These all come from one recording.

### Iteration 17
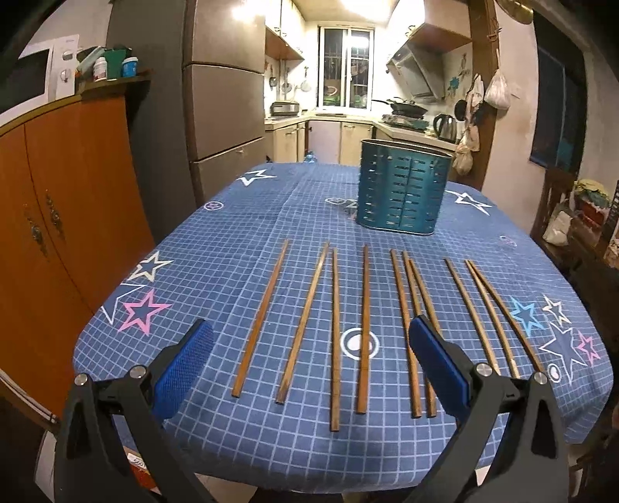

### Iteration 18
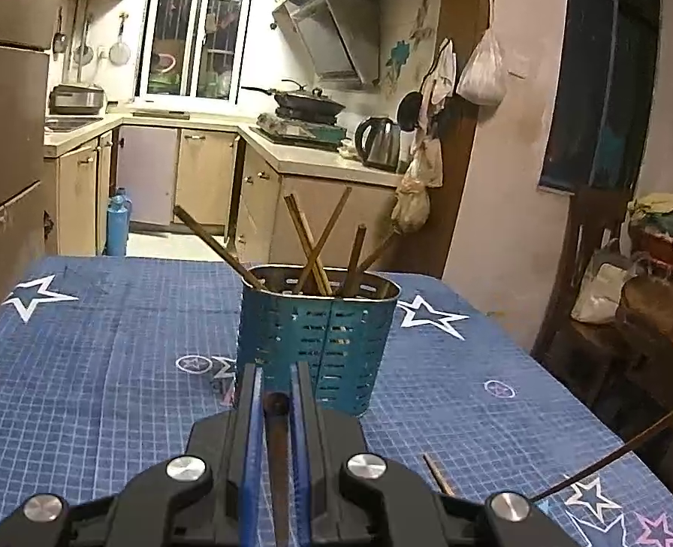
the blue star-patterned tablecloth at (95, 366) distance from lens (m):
0.463
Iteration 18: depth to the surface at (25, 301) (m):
0.554
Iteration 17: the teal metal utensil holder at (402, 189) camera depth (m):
0.347
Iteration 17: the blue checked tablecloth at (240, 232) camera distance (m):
0.391
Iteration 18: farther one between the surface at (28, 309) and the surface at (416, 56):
surface at (416, 56)
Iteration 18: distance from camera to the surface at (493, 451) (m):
0.457
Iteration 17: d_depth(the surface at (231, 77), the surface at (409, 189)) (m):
0.354
